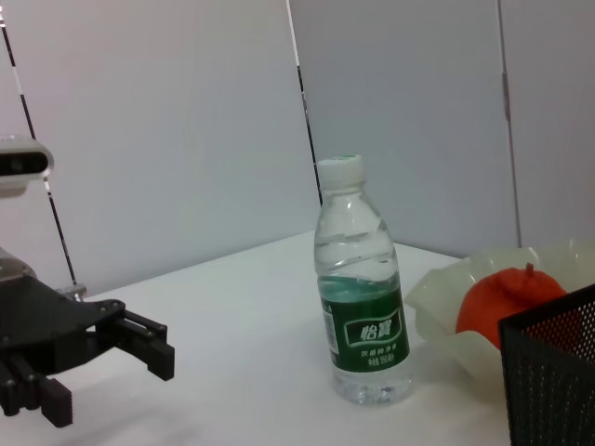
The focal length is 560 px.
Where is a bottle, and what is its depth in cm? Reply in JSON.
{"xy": [363, 316], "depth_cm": 38.6}
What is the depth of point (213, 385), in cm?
47.7
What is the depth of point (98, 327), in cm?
35.0
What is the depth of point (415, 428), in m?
0.372
